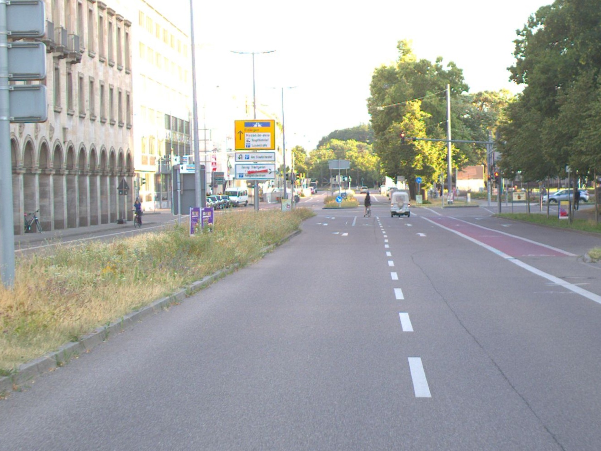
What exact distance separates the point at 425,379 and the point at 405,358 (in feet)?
5.81

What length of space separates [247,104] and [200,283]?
170ft

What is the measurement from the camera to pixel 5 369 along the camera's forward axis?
12.6 m

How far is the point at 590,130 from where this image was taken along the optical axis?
7086 cm

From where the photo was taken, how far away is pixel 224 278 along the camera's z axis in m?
27.8

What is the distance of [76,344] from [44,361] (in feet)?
5.09

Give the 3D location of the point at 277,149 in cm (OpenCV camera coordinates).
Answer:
(-109, -369, 7626)

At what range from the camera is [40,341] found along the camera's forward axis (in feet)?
48.9

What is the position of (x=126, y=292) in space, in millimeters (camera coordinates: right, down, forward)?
(-2333, 891, 21009)

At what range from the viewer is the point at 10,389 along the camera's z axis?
38.7 ft

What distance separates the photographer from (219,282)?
26719 millimetres

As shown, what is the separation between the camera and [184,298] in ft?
72.8

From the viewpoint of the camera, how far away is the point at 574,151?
261 feet

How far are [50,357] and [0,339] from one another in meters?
1.54

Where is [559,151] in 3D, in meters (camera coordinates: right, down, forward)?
(13.04, -3.71, 78.47)

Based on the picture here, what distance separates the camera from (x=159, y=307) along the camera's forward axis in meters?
20.1

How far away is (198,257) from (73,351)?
13167 mm
